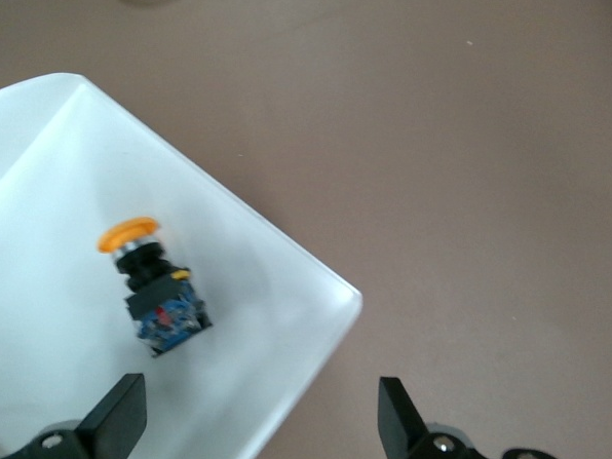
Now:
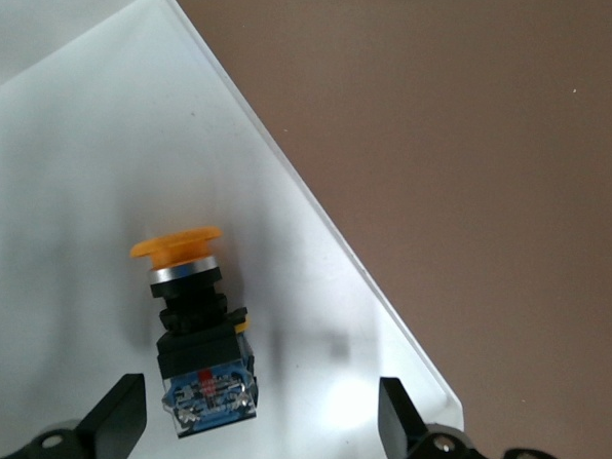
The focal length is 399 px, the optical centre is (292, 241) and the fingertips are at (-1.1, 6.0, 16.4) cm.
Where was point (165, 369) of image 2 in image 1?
[134, 314]
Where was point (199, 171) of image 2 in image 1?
[138, 188]
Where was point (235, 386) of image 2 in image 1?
[181, 313]
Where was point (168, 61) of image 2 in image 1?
[102, 126]
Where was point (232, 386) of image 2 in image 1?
[179, 314]
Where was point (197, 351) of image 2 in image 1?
[151, 297]
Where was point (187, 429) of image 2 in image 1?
[157, 351]
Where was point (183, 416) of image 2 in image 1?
[152, 343]
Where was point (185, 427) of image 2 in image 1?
[156, 350]
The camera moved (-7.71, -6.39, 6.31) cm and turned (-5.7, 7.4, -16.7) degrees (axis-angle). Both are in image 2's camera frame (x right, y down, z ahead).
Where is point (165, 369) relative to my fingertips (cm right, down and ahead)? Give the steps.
Same point in image 1: (134, 314)
Lens distortion: small
Corrected for the turn = (134, 314) rotated by (5.7, -7.4, 16.7) degrees = (63, 219)
Disparity in y = 219 - 369 = -150 px
Pixels from centre = 219 - 241 = -22 px
Depth = (focal length * move down - pixels from centre * move ahead) / disparity = (399 * (-6.39) - (-22) * 6.31) / (-150) = (-2549.61 - (-138.82)) / (-150) = -2410.79 / (-150) = 16.1 cm
Right of the camera = (x - centre x) * depth / focal length = (165 - 292) * 16.1 / 399 = -5.1 cm
Down from the camera = (y - centre y) * depth / focal length = (369 - 241) * 16.1 / 399 = 5.2 cm
From the fingertips = (right, down, depth) - fingertips = (-5.1, 5.2, 16.1) - (-1.1, 6.0, 16.4) = (-4.0, -0.8, -0.3) cm
Between the fingers? maybe
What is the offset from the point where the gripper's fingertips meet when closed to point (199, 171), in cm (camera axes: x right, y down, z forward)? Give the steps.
Same point in image 1: (138, 188)
Lens distortion: small
Corrected for the turn = (138, 188) rotated by (5.7, -7.4, 16.7) degrees = (102, 89)
Disparity in x = 102 - 199 = -97 px
Pixels from centre = 102 - 292 = -190 px
Depth = (focal length * move right - pixels from centre * move ahead) / disparity = (399 * (-7.71) - (-190) * 6.31) / (-97) = (-3076.29 - (-1198.9)) / (-97) = -1877.39 / (-97) = 19.4 cm
Right of the camera = (x - centre x) * depth / focal length = (199 - 292) * 19.4 / 399 = -4.5 cm
Down from the camera = (y - centre y) * depth / focal length = (171 - 241) * 19.4 / 399 = -3.4 cm
From the fingertips = (right, down, depth) - fingertips = (-4.5, -3.4, 19.4) - (-1.1, 6.0, 16.4) = (-3.4, -9.4, 3.0) cm
Between the fingers? no
